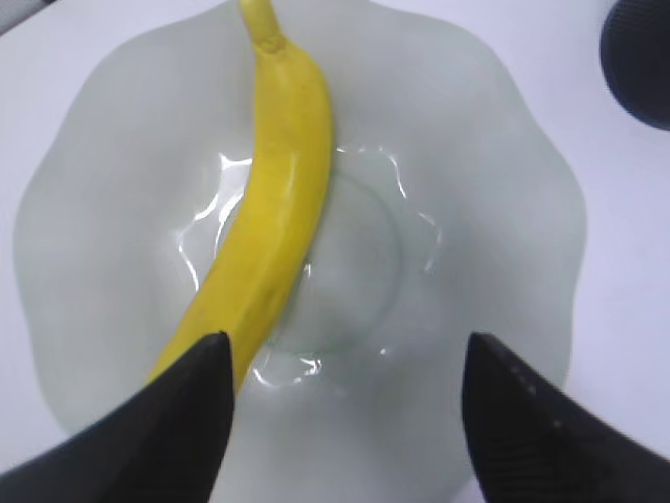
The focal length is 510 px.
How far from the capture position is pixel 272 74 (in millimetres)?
188

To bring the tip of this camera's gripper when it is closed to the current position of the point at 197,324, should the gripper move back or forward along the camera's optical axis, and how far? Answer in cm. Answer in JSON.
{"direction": "forward", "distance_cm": 8.4}

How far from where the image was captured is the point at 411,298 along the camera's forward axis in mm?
239

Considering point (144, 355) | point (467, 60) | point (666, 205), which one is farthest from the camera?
point (666, 205)

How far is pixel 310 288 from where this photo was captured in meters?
0.24

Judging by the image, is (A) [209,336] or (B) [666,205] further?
(B) [666,205]

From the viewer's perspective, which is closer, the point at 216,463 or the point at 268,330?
the point at 216,463

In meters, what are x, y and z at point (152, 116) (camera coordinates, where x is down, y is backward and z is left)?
(-0.044, -0.198, 0.070)

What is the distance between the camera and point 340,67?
7.86 inches

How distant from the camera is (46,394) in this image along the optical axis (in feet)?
0.66

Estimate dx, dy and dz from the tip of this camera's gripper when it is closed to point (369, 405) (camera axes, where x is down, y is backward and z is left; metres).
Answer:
(0.045, -0.120, -0.013)

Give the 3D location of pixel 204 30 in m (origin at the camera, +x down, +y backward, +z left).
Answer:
(-0.071, -0.184, 0.047)

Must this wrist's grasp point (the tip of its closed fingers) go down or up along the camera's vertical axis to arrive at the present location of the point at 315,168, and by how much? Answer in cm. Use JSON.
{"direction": "up", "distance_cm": 6.0}

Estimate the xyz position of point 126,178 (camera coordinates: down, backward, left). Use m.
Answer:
(-0.021, -0.207, 0.084)

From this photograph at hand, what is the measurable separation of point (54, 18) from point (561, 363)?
288 millimetres

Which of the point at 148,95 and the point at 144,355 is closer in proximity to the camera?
the point at 148,95

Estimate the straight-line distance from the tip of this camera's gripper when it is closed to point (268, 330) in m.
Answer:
0.09

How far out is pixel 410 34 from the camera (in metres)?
0.18

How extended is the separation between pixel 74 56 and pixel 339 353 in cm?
18.8

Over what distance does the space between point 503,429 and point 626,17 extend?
0.713 ft

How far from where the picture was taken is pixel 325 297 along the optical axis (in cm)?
23.9

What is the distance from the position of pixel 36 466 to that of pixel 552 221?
178mm

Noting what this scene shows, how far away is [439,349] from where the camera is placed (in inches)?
9.22

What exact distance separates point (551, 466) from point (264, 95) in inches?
6.16

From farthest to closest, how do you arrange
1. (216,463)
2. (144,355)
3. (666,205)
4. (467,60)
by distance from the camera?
(666,205), (144,355), (467,60), (216,463)

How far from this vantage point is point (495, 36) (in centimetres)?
24.3

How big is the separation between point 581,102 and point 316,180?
13.4cm
